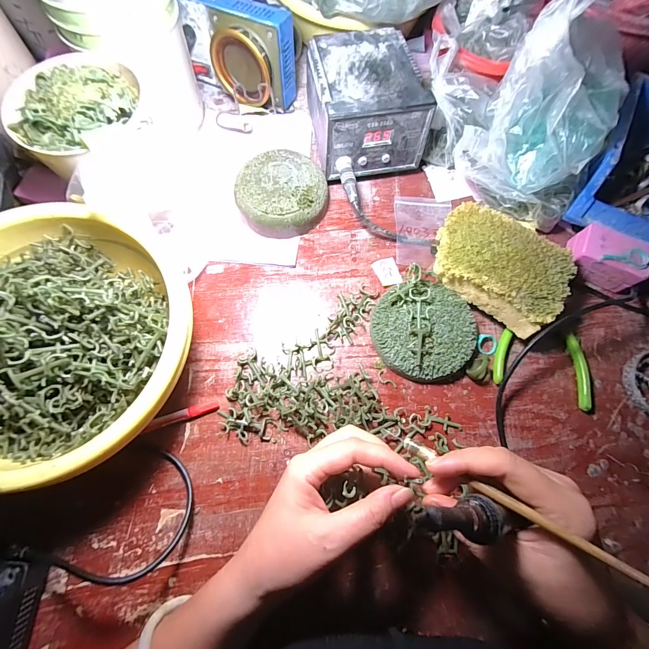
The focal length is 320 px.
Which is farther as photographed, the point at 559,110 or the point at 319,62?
the point at 319,62

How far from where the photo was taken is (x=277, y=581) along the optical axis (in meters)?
0.20

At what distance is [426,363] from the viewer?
12.51 inches

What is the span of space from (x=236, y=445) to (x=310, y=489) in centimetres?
11.8

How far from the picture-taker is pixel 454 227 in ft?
1.13

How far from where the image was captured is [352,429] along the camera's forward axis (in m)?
0.26

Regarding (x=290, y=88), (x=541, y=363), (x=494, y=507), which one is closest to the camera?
(x=494, y=507)

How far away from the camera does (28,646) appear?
0.842 ft

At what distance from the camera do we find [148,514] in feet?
0.95

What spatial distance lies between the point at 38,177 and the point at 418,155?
1.455 ft

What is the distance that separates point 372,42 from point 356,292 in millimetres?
283

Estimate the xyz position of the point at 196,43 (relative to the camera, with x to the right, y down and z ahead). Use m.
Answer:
(-0.159, -0.349, 0.401)

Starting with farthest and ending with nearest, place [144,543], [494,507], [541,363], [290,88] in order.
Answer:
[290,88] > [541,363] > [144,543] > [494,507]

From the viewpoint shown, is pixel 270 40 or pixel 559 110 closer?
pixel 559 110

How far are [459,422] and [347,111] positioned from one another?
1.077ft

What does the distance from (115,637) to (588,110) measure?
0.63 meters

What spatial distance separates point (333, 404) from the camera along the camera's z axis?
31.4 cm

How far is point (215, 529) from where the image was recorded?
28.9cm

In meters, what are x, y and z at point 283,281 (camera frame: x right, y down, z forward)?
(-0.046, -0.048, 0.365)

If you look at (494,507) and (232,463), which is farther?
(232,463)

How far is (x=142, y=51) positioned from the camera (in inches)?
12.17

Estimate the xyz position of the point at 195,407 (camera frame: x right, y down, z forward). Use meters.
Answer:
(-0.126, 0.081, 0.314)

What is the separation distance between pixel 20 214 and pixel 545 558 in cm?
46.9
